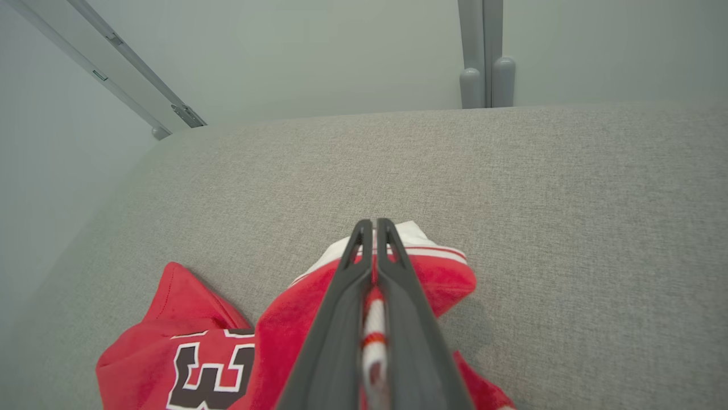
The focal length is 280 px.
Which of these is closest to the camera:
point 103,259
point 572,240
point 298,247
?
point 572,240

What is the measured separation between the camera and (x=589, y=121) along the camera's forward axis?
9.19 inches

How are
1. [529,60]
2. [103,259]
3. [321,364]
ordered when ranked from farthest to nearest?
[529,60], [103,259], [321,364]

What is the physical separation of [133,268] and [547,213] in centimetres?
43.0

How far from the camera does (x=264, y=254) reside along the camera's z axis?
0.261 metres

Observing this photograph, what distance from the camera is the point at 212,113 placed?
92.4 cm

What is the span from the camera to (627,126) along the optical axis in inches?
8.51

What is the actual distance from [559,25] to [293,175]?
472 mm

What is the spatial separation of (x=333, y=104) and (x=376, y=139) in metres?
0.447

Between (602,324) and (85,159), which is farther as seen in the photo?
(85,159)

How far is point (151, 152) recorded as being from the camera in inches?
21.30

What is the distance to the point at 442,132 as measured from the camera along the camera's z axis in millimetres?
288

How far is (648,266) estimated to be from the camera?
0.510 feet

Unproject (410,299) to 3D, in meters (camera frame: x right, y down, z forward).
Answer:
(0.012, 0.023, 0.069)

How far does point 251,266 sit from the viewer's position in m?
0.258

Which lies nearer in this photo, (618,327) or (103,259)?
(618,327)

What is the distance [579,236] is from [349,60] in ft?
1.812

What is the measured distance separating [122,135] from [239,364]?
96.9 centimetres

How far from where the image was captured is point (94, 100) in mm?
752

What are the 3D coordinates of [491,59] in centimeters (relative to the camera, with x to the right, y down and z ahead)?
(23.4, -26.3, 50.2)

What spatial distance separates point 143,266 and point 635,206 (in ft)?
1.526

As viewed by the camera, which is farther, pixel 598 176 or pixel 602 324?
pixel 598 176

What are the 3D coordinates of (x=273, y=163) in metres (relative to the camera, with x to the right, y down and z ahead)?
(-0.110, -0.050, 0.346)
